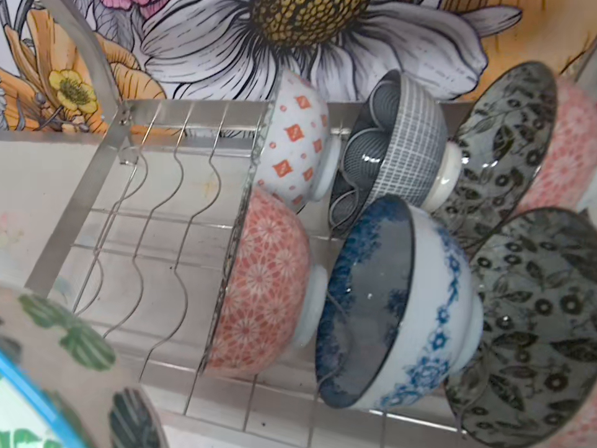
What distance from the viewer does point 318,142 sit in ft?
1.007

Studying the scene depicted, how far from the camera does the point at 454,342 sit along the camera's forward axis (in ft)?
0.713

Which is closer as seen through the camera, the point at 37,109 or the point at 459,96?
the point at 459,96

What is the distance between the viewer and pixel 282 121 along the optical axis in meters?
0.290

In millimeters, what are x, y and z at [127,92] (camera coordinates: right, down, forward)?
(-203, -148, 475)

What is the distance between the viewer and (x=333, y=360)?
28.9 centimetres

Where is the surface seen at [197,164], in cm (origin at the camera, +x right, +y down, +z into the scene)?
(-11.2, -6.1, 45.4)

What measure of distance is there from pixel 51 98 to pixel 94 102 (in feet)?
0.204

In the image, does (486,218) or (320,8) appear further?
(320,8)

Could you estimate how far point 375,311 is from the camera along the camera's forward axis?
30.7 centimetres

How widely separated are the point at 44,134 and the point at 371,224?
1.513 feet

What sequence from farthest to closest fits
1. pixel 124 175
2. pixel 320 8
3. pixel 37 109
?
pixel 37 109, pixel 124 175, pixel 320 8

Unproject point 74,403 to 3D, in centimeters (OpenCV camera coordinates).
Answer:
(-3.2, 2.5, 5.3)

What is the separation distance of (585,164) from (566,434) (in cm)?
14.3

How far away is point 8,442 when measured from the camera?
0.103 metres

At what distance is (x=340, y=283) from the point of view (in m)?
0.314

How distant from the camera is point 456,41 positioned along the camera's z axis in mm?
430

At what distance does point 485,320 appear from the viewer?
1.006ft

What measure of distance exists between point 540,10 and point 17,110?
1.851ft

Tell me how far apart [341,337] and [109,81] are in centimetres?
30.1

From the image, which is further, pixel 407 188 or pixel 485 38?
pixel 485 38

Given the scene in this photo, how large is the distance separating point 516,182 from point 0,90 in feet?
1.869

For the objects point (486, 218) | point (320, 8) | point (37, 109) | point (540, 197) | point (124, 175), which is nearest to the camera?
point (540, 197)
